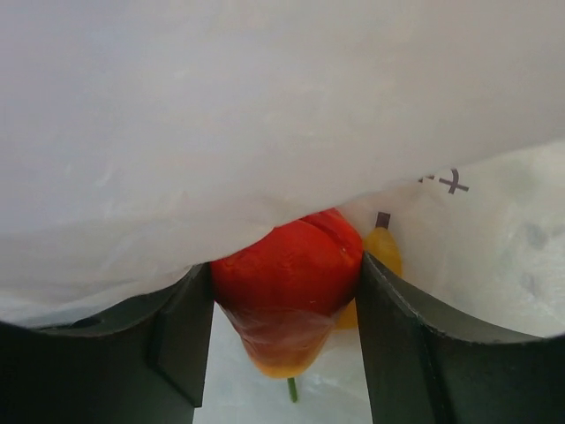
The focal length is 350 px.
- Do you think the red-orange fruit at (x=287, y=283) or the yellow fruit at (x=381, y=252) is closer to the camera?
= red-orange fruit
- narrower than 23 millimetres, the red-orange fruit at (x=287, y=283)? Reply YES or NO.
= NO
